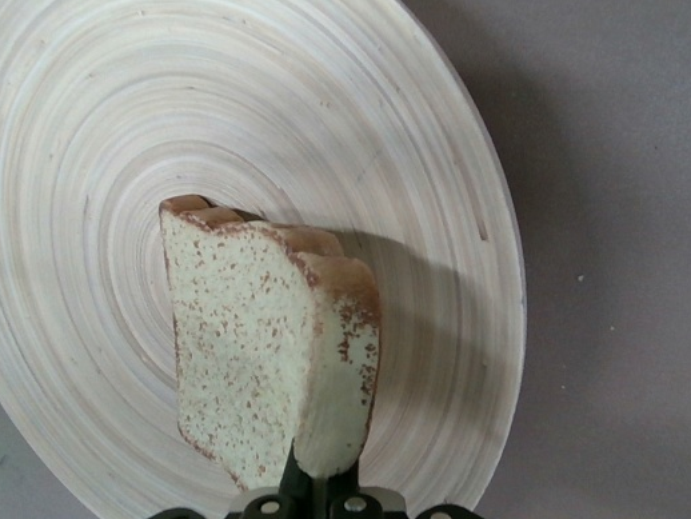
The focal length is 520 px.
Estimate how far from the lens pixel (291, 290) is. In centimeters, please. Reply in plain English.

Its depth is about 14.5 cm.

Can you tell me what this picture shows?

A speckled, pale piece that looks like a slice of bread with a brown crust sits on a round, whitish plate with circular grain, on a grey surface, with a black gripper at the bottom edge.

how about the plate at (91, 155), is it farther than 40 cm from the camera

No.

distance camera pixel (498, 342)
In centimeters, please. Reply in plain English.

Estimated at 16.6 cm.

Depth of pixel (283, 34) from the viewer in centimeters? Reply in plain English.

Looks like 17.9 cm.

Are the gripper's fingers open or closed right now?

The gripper looks closed, with its fingers together at the bottom edge.

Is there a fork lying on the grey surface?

No, there is no fork in view.

